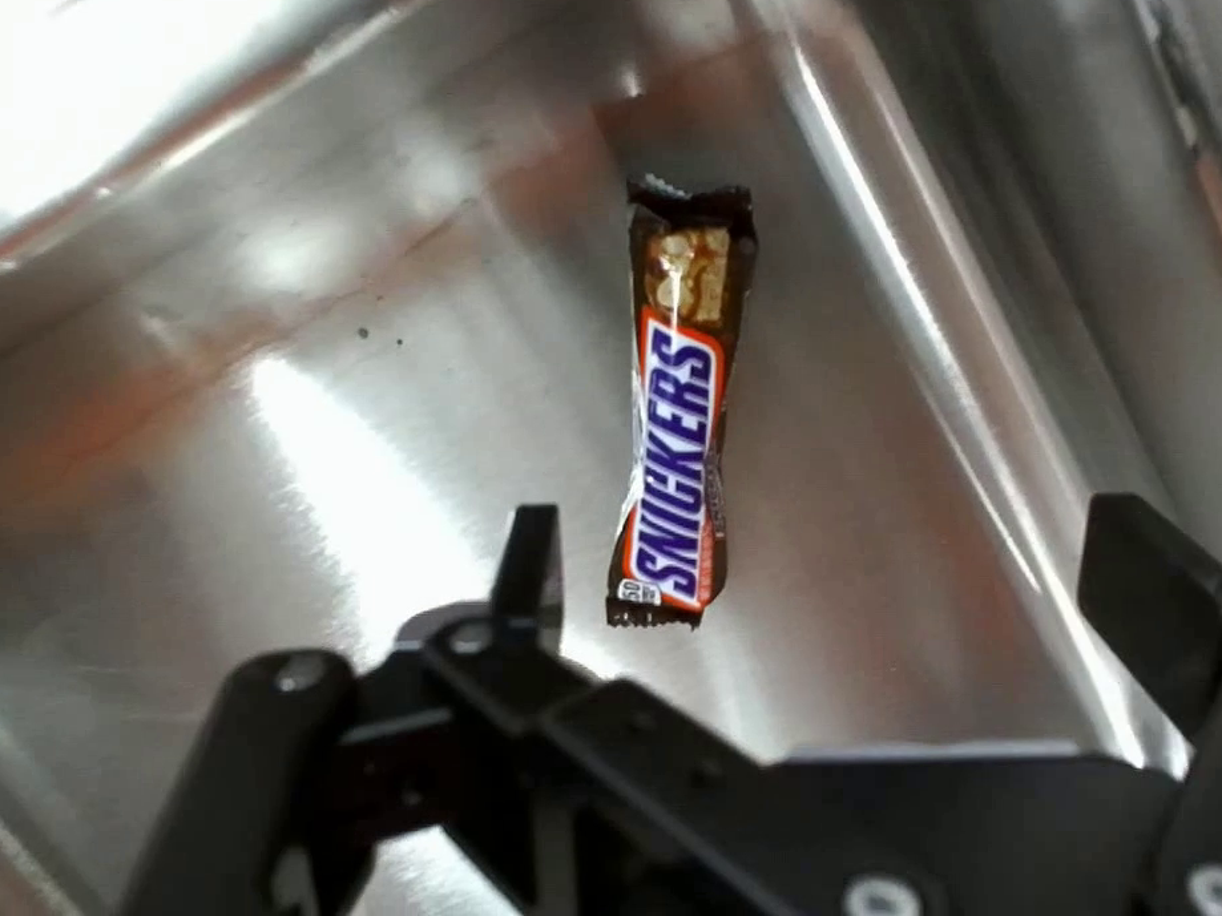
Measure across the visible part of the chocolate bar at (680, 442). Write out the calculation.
Actual size ≈ 11.9 cm
Opposite edges: (672, 622), (693, 192)
Size in pixels = √((693 - 672)² + (622 - 192)²) = 431 px
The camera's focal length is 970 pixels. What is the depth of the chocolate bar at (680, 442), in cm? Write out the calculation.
Depth = focal length · actual size / size in pixels = 970 · 11.9 / 431 = 26.8 cm
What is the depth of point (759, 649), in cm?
30.3
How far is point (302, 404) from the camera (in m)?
0.287
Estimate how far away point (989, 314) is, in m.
0.247
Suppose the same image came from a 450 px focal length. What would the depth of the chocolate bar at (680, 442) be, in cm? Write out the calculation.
Depth = focal length · actual size / size in pixels = 450 · 11.9 / 431 = 12.4 cm
